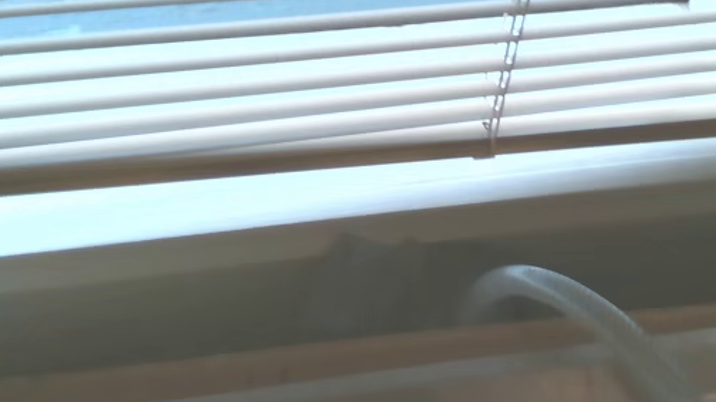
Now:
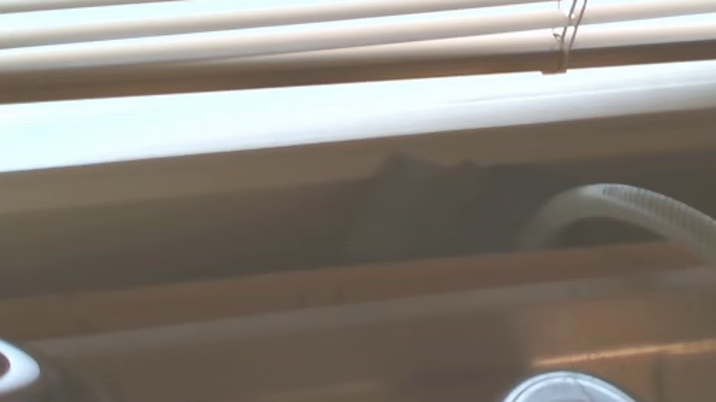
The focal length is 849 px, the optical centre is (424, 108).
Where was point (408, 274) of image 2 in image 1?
[347, 352]
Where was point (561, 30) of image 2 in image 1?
[488, 121]
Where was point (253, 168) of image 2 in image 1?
[212, 247]
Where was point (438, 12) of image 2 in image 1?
[377, 109]
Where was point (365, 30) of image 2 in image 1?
[312, 126]
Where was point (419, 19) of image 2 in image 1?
[361, 115]
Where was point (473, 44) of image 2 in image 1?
[411, 135]
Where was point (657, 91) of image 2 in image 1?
[580, 171]
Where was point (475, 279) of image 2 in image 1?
[407, 355]
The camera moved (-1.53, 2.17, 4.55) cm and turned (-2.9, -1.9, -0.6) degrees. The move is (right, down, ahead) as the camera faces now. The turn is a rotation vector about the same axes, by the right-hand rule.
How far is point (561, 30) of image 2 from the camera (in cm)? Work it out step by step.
Match in image 1: (488, 121)
Lens distortion: small
With the camera's turn undone = (488, 121) rotated by (2.9, 1.9, 0.6) degrees = (517, 79)
Parallax in y = 79 - 30 = 49 px
Pixels from centre = 79 - 108 = -29 px
Depth = (focal length · move down - pixels from centre · move ahead) / parallax = (849 · 2.17 - (-29) · 4.55) / 49 = (1842.33 - (-131.95)) / 49 = 1974.28 / 49 = 40.3 cm
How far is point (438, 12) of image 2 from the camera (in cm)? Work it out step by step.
Match in image 1: (377, 109)
Lens distortion: small
With the camera's turn undone = (377, 109) rotated by (2.9, 1.9, 0.6) degrees = (405, 66)
Parallax in y = 66 - 12 = 54 px
Pixels from centre = 66 - 108 = -42 px
Depth = (focal length · move down - pixels from centre · move ahead) / parallax = (849 · 2.17 - (-42) · 4.55) / 54 = (1842.33 - (-191.1)) / 54 = 2033.43 / 54 = 37.7 cm
